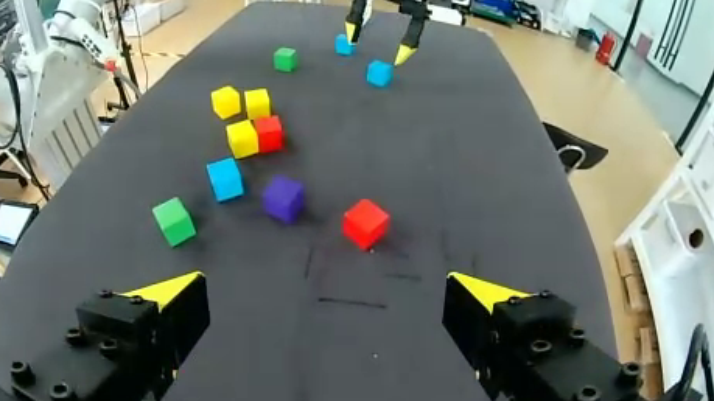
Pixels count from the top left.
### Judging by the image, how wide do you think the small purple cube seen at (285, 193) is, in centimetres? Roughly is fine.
The small purple cube seen at (285, 193): about 4 centimetres.

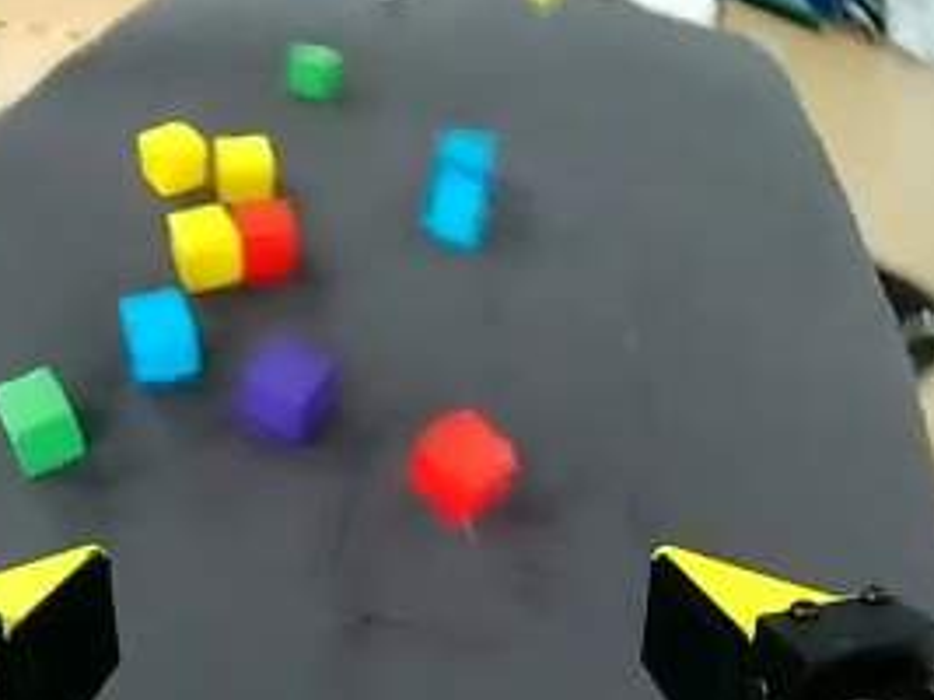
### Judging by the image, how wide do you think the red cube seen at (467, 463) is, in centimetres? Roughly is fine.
The red cube seen at (467, 463): about 4 centimetres.

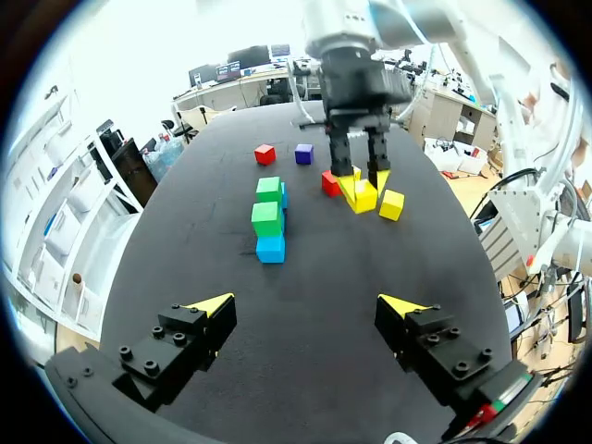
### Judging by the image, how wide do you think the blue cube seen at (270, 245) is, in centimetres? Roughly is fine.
The blue cube seen at (270, 245): about 3 centimetres.

